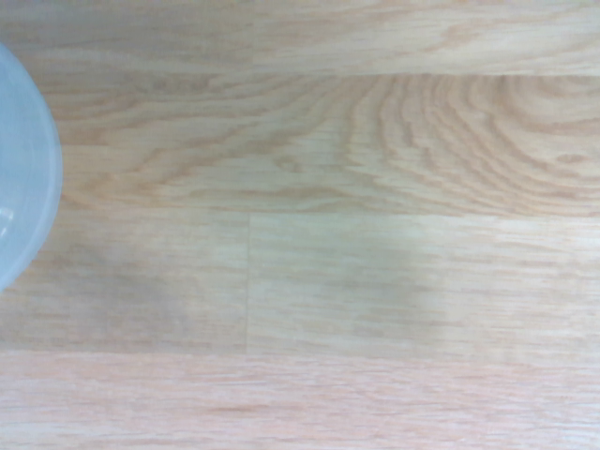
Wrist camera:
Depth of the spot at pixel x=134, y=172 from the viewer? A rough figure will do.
Around 8 in
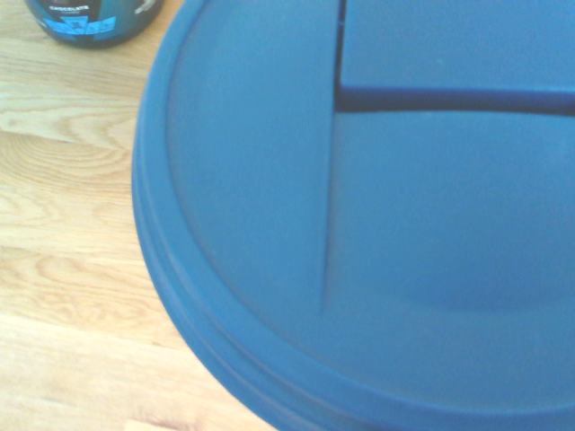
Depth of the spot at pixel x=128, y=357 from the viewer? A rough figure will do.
Around 15 in
